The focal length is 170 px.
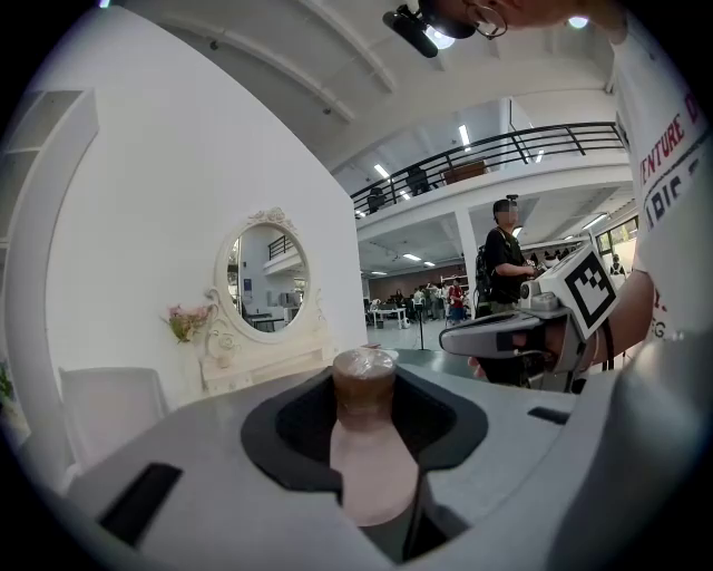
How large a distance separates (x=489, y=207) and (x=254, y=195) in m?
3.326

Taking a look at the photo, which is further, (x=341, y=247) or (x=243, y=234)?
(x=341, y=247)

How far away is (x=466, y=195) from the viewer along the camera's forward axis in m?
2.339

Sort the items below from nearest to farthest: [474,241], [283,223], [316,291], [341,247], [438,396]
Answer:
[438,396], [283,223], [316,291], [341,247], [474,241]

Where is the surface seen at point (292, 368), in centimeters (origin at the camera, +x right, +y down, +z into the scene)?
(-33.8, 43.7, 79.3)

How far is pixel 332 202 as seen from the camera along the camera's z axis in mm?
1310

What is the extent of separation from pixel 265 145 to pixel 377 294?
4.936 m

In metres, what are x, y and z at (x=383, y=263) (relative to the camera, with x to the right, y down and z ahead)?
(0.798, -0.638, 5.079)

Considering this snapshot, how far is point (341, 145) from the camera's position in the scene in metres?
3.681

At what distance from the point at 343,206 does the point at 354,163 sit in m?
3.927

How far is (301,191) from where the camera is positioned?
1044mm

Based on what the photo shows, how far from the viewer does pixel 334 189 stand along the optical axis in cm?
137.1

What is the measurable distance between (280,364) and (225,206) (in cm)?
81.2

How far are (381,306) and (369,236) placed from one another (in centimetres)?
240.5

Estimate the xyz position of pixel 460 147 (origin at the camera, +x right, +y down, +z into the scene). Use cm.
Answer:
(195.0, -259.5, 237.5)

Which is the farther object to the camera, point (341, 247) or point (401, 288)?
point (401, 288)

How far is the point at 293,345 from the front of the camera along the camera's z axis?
0.867 m

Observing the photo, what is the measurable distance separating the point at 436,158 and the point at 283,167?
10.611ft

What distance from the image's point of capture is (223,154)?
621mm

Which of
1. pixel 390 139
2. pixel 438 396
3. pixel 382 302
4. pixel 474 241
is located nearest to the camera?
pixel 438 396

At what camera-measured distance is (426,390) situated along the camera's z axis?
6.9 centimetres

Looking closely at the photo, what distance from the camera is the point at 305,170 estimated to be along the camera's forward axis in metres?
1.108

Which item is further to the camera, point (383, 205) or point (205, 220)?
point (383, 205)
